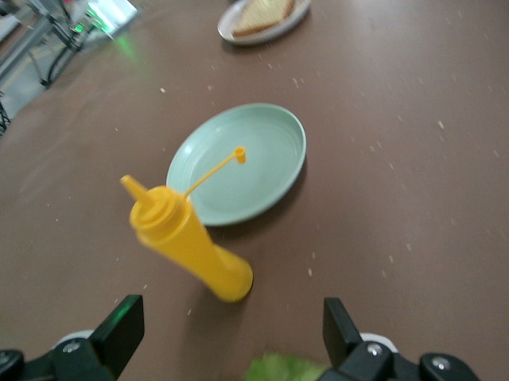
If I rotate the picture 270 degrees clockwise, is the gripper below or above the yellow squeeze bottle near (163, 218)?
above
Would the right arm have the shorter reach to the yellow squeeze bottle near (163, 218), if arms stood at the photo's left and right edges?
no
